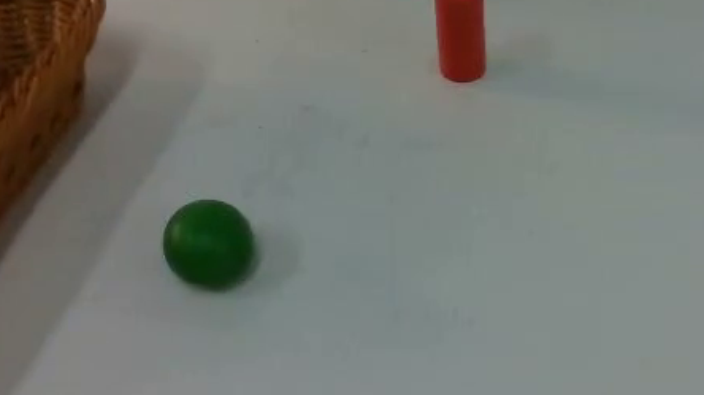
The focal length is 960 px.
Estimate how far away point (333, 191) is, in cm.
54.1
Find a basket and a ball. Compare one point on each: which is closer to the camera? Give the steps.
Basket: pixel (43, 26), depth ≈ 58.3 cm
Ball: pixel (211, 243), depth ≈ 47.5 cm
Compare the depths: 47.5 < 58.3
Closer: ball
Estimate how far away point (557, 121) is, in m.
0.576
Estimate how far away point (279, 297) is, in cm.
49.2
